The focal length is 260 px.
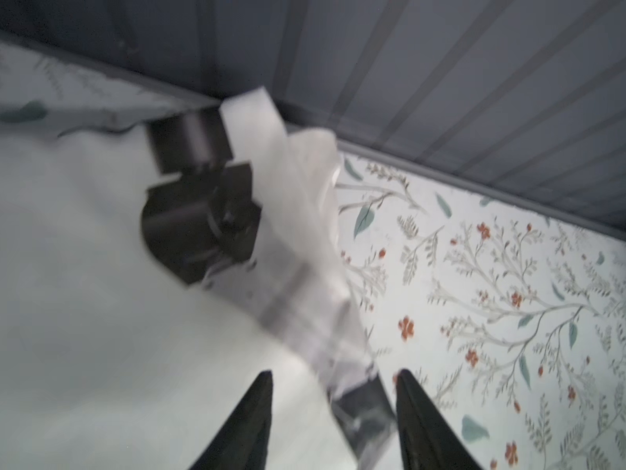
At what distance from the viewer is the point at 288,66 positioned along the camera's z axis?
211 millimetres

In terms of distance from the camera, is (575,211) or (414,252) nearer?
(414,252)

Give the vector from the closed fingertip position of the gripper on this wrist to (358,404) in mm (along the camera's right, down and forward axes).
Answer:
(19, 37, 50)

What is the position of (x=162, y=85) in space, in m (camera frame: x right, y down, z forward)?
(-0.123, -0.116, 0.228)

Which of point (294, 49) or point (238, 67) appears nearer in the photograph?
point (294, 49)

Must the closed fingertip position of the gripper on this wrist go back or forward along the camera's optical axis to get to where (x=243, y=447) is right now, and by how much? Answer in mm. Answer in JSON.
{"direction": "back", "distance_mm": 27}

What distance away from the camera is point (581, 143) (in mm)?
246

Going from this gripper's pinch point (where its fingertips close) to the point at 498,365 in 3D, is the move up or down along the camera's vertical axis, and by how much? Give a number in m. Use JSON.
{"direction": "down", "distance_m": 0.066}

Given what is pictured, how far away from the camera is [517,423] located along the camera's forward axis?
0.748 feet

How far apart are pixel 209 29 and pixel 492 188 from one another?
34.7 centimetres

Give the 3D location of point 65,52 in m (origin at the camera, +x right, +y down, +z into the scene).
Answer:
(-0.184, -0.128, 0.213)

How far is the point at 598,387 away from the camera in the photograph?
27.1 centimetres

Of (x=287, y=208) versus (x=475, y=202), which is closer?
(x=287, y=208)

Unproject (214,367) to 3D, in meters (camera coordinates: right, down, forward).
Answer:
(-0.048, 0.061, 0.134)

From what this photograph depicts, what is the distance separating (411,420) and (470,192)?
27.9 centimetres

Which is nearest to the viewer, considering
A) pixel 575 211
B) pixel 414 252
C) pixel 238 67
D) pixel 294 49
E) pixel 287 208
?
pixel 287 208

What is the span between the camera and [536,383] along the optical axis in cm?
24.7

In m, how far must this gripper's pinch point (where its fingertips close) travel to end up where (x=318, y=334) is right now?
0.054

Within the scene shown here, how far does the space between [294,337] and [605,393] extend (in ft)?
1.250

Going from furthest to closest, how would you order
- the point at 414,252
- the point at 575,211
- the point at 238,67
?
the point at 575,211, the point at 414,252, the point at 238,67

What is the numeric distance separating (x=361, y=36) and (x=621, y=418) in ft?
1.505

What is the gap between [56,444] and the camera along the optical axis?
110 millimetres

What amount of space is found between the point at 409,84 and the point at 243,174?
15.4 cm

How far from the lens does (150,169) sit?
0.145m

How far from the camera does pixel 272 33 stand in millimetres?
189

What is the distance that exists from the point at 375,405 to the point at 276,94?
23.5cm

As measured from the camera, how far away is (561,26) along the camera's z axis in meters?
0.157
